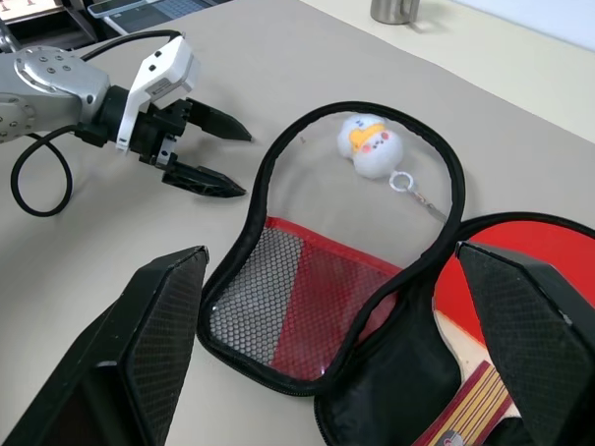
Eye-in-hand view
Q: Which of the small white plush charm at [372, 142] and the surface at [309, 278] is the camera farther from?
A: the small white plush charm at [372, 142]
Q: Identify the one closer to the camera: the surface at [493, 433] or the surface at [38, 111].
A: the surface at [493, 433]
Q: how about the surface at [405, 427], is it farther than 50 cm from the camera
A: nope
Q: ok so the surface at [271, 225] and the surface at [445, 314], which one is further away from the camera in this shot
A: the surface at [271, 225]
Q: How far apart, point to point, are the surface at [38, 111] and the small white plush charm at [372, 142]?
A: about 27.3 cm
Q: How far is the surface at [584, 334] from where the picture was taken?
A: about 6.2 cm
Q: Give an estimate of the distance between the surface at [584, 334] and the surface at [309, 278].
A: about 24.3 cm
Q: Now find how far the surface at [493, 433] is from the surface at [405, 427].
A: about 5.0 cm
